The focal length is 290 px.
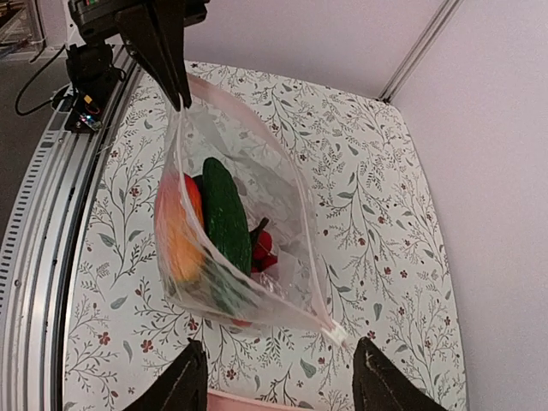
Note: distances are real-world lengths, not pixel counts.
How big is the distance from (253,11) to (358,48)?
11.58 inches

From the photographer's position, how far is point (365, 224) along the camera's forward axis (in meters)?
0.543

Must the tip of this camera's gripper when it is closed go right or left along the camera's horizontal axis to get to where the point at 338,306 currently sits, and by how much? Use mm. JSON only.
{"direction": "right", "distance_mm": 102}

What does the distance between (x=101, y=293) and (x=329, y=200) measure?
42.3 centimetres

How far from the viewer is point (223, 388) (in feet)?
1.122

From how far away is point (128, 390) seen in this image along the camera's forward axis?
0.303 m

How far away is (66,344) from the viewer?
30.3 centimetres

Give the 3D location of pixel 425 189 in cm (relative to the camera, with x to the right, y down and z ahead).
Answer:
(36.9, -3.4, 65.0)

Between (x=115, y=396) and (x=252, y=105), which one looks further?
(x=252, y=105)

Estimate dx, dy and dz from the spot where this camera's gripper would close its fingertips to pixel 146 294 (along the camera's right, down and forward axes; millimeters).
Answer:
(-185, 79, 283)

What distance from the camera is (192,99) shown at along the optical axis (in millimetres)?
200

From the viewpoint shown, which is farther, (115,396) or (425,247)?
(425,247)

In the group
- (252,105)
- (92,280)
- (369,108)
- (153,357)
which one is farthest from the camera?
(369,108)

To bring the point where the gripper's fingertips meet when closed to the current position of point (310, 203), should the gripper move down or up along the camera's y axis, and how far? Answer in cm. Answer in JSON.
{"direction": "up", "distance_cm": 5.2}

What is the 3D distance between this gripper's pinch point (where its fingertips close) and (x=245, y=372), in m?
0.328

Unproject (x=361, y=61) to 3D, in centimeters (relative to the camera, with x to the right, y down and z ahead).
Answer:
(24.2, -39.7, 72.7)

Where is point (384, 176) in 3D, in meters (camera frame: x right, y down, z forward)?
(0.244, -0.060, 0.624)

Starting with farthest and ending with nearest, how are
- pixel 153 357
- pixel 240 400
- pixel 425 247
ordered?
pixel 425 247 → pixel 153 357 → pixel 240 400

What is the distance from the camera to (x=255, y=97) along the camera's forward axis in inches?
25.06

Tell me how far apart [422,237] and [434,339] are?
0.217m

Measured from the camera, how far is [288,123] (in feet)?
2.033

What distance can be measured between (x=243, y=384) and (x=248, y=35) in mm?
734

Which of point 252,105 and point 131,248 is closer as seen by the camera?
point 131,248

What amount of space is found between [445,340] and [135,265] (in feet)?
1.884

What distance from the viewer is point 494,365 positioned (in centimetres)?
39.4

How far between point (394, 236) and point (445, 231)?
0.525ft

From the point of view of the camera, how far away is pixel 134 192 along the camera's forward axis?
446 millimetres
